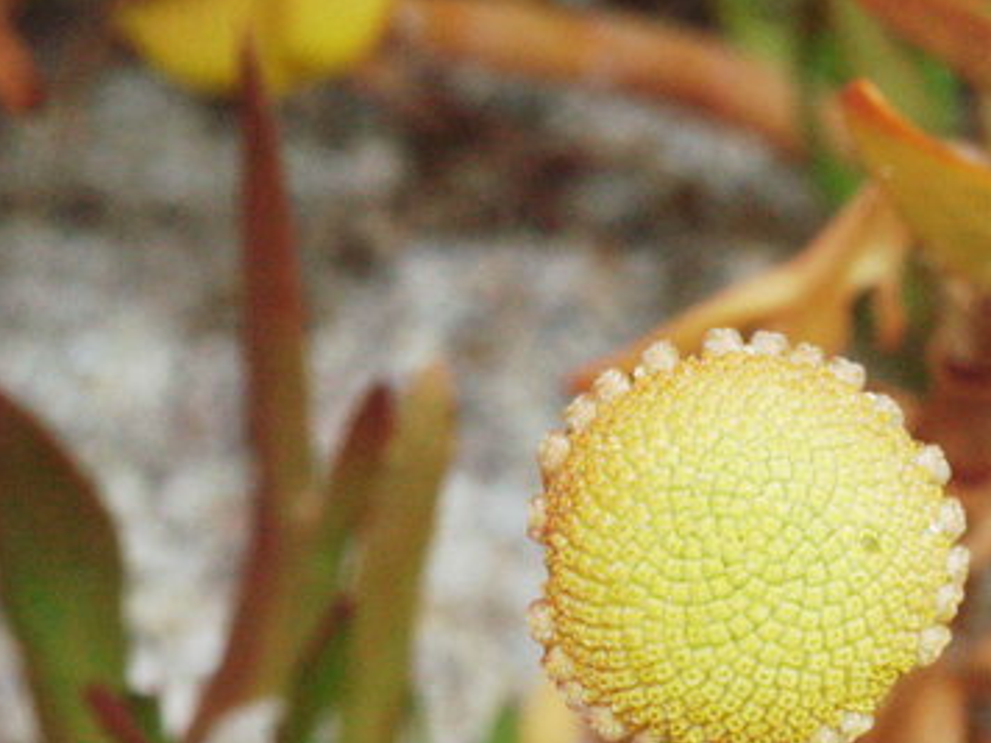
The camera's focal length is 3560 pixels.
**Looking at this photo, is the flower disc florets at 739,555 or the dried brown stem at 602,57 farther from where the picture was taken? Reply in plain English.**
Of the flower disc florets at 739,555 and the dried brown stem at 602,57, the one sitting further away is the dried brown stem.

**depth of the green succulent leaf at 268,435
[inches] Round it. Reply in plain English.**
The camera is separated from the green succulent leaf at 268,435 by 4 in.

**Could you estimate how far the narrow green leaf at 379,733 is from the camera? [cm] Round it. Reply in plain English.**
Measured from the camera, the narrow green leaf at 379,733 is 11 cm away.

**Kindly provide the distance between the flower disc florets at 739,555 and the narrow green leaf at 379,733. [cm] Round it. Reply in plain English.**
Taking depth into account, the flower disc florets at 739,555 and the narrow green leaf at 379,733 are 4 cm apart.

